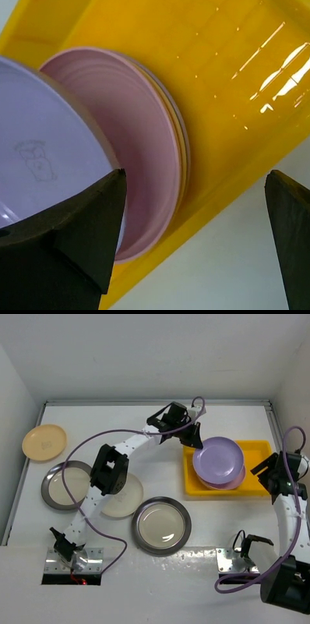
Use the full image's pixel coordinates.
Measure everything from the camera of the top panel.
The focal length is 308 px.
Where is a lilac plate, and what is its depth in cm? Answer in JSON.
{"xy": [15, 150], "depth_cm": 26.2}
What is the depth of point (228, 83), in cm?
26.6
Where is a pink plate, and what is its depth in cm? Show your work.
Pixel: (141, 135)
Opposite edges: (93, 47), (164, 231)
Span in pixels = √((164 - 93)² + (231 - 47)²) = 197 px
Real span ≈ 15.8 cm
Depth = focal length × real span / span in pixels = 308 × 15.8 / 197 = 24.7 cm
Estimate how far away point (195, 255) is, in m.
0.304
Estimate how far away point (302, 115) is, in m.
0.202
